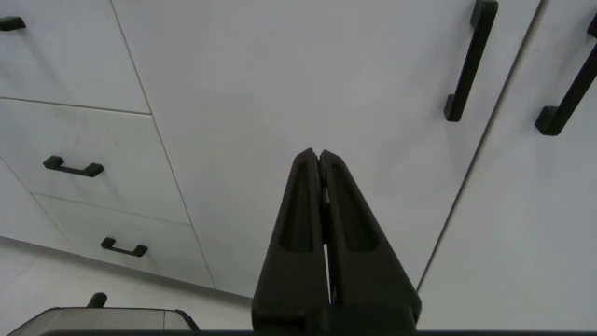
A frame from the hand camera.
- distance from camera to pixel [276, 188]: 412 mm
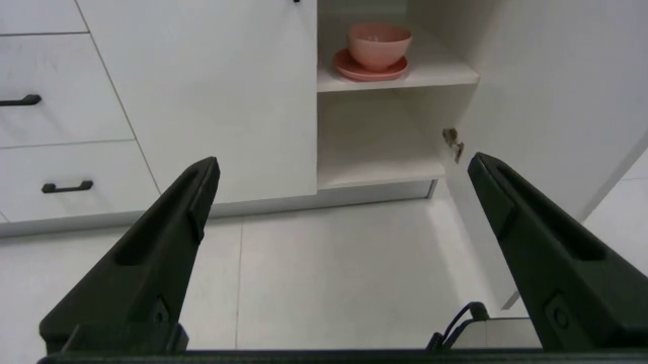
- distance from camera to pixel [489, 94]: 695 mm
